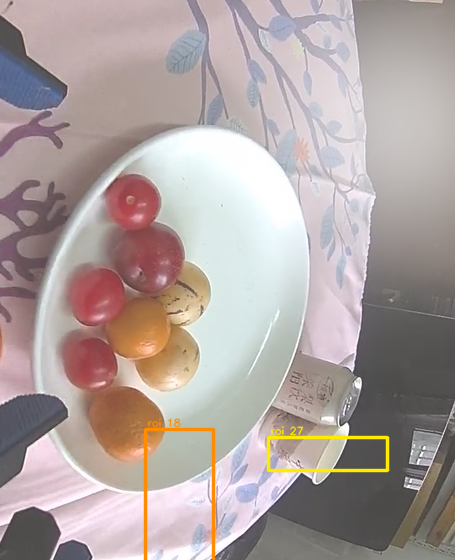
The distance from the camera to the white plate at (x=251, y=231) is 12 inches.
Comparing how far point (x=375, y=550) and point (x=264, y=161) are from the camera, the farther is point (x=375, y=550).
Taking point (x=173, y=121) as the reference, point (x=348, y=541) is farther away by 38 inches.
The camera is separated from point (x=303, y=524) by 51 inches.
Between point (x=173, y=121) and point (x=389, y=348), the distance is 38 inches.
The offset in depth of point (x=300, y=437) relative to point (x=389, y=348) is -25 inches.
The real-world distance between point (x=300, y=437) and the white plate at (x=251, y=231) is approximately 9 inches.
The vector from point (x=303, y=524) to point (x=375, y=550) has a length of 13 inches.
